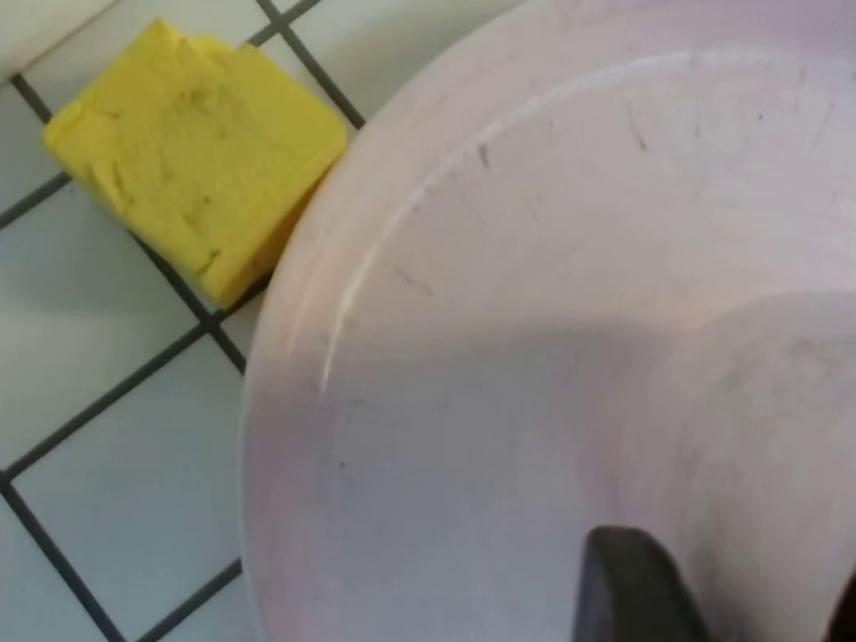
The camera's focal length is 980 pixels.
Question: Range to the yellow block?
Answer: 172 millimeters

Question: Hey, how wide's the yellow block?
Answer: 43 millimeters

